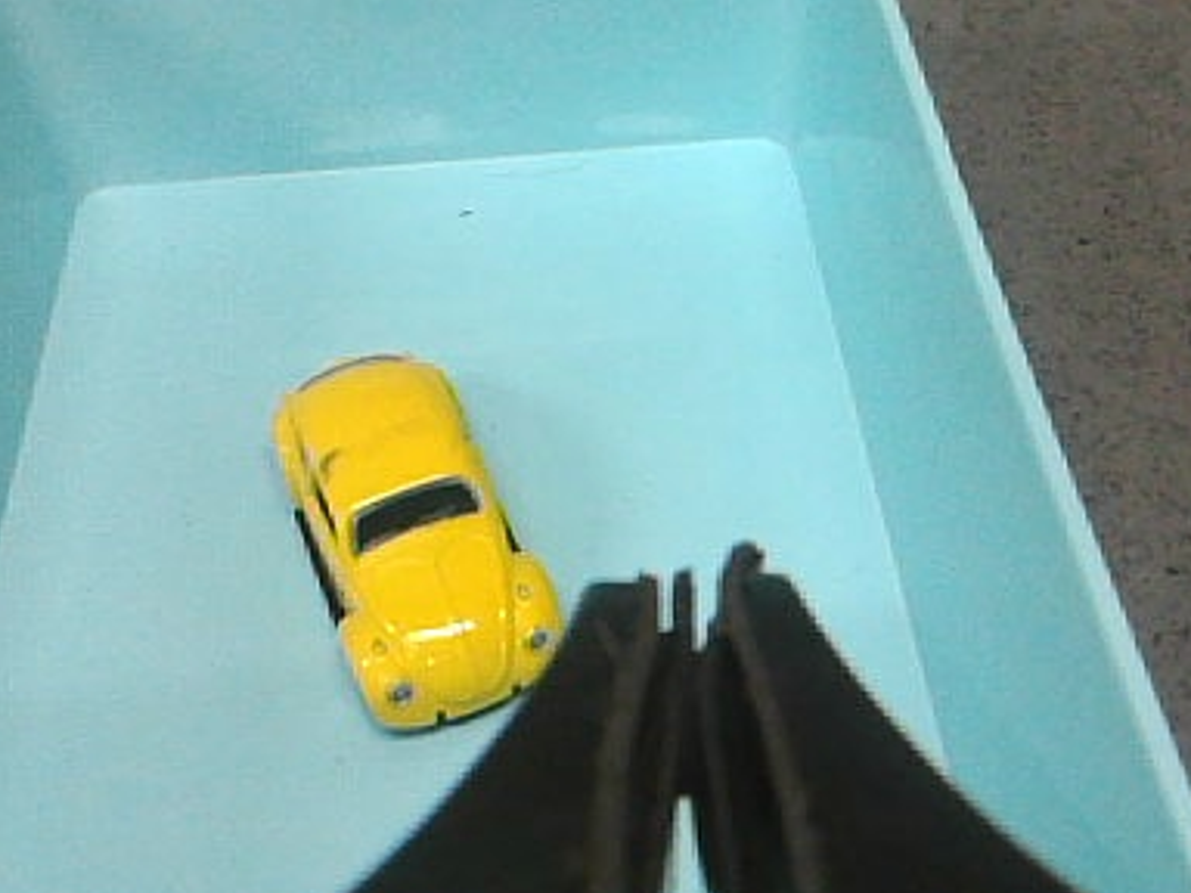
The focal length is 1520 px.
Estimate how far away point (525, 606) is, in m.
0.34
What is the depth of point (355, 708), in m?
0.35
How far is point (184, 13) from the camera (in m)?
0.42
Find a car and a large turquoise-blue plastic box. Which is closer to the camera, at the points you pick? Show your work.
Car: pixel (445, 609), depth ~ 33.0 cm
Large turquoise-blue plastic box: pixel (569, 128), depth ~ 47.1 cm
Comparison: 33.0 < 47.1
Answer: car
